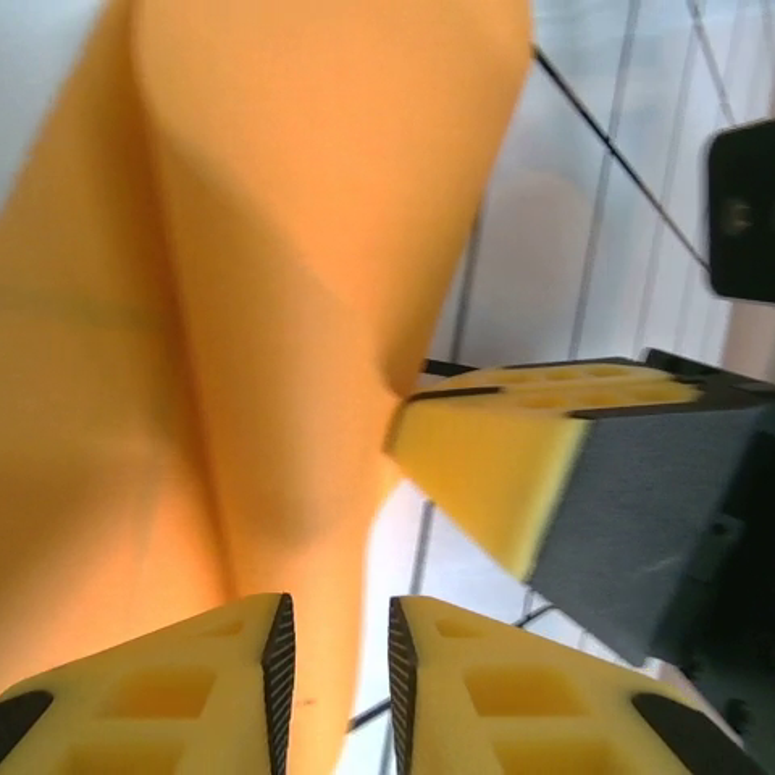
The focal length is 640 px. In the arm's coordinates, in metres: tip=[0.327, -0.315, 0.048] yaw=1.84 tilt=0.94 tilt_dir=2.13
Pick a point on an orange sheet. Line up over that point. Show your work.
Orange sheet: at (136, 439)
Going straight down, the gripper lands at: (176, 550)
Gap right in the image ≈ -0.006 m
Gap up in the image ≈ 0.022 m
Image right, in the arm's axes = (cos(yaw), sin(yaw)) = (cos(1.84), sin(1.84)) = (-0.266, 0.964)
Image up, in the arm's axes = (-sin(yaw), cos(yaw)) = (-0.964, -0.266)
Move = gap right · image right + gap up · image up = -0.006 · (-0.266, 0.964) + 0.022 · (-0.964, -0.266) = (-0.020, -0.012) m
New position = tip + move = (0.327, -0.315) + (-0.020, -0.012) = (0.307, -0.327) m
Length of the move = √((-0.020)² + (-0.012)²) = 0.023 m
Lined up already (within 0.02 m)? 0.023 ≥ 0.02, so no
